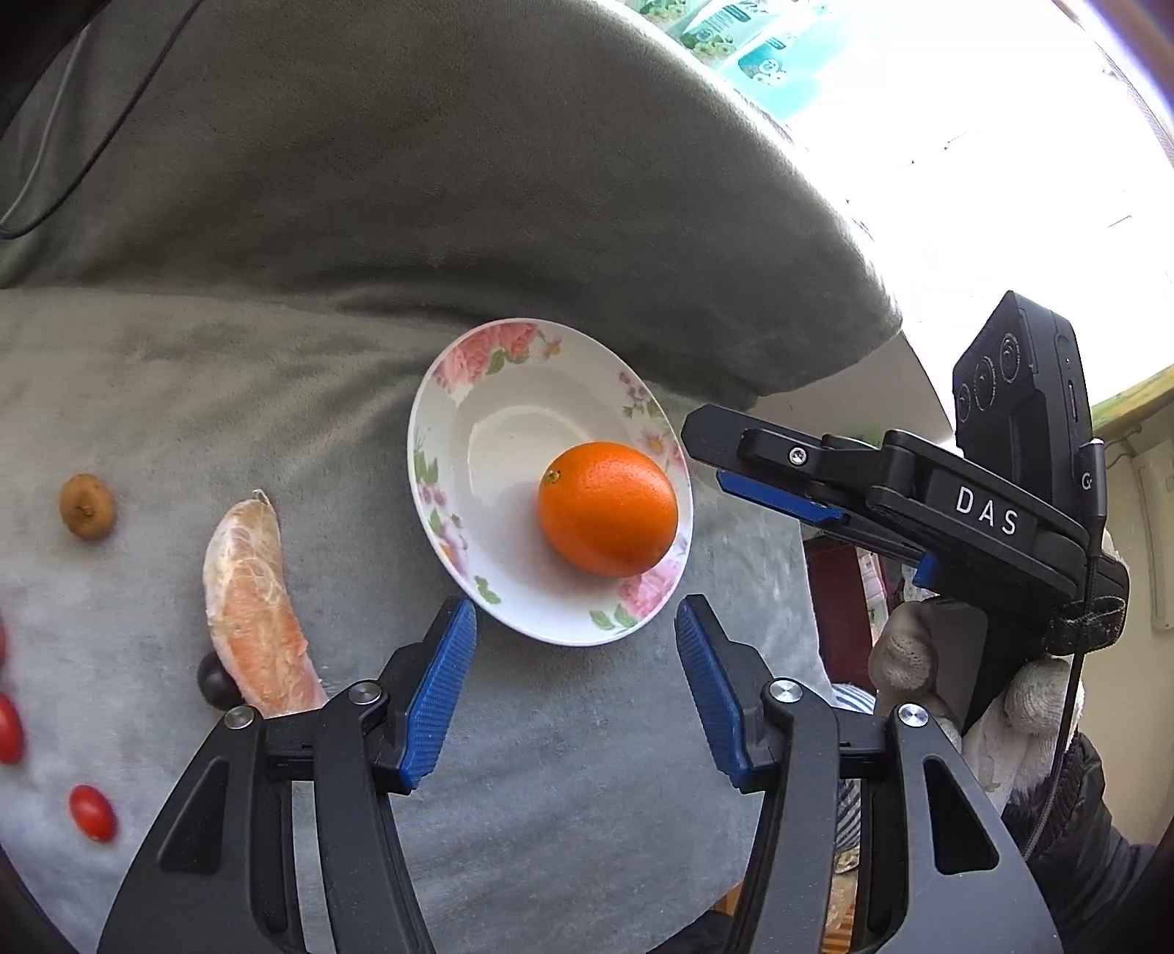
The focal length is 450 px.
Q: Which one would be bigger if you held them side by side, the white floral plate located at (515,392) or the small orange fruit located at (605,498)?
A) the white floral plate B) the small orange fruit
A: A
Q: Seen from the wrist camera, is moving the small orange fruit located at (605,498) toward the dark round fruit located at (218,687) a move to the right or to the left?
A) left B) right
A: A
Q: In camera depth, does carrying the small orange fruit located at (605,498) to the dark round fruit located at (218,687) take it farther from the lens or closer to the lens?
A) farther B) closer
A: B
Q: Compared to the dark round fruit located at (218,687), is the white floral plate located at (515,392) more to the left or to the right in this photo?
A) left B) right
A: B
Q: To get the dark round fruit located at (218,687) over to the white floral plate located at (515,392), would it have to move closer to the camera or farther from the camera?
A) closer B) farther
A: B
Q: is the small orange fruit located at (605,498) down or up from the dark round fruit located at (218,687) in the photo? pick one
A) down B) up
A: B
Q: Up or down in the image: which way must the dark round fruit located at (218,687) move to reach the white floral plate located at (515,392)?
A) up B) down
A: A
